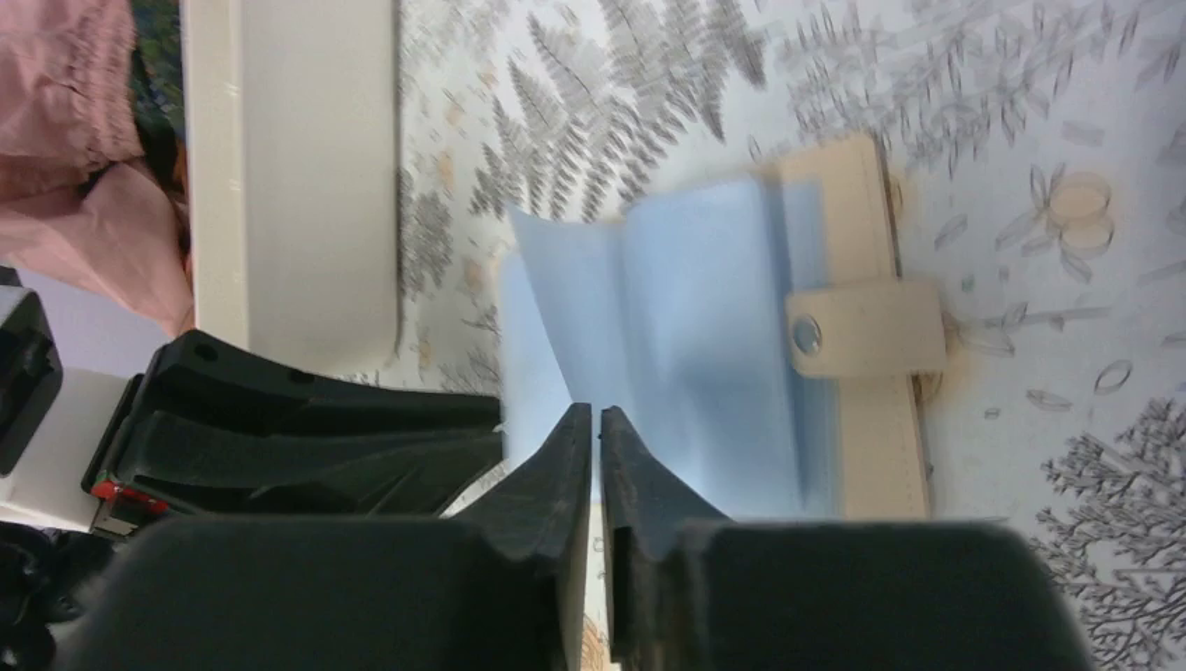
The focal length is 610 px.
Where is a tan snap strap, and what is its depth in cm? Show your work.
Position in the image: (859, 329)
Opposite edges: (790, 338), (943, 321)
Apparent size = sqrt((943 - 790)^2 + (338 - 321)^2) = 154 px
True size: about 3.8 cm
Distance from the camera = focal length * true size / apparent size = 610 * 3.8 / 154 = 15.1 cm
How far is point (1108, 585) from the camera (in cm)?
12.6
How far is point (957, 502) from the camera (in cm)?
14.5
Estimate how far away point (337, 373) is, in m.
0.31
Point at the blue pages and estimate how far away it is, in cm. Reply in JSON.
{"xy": [701, 337], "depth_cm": 18.6}
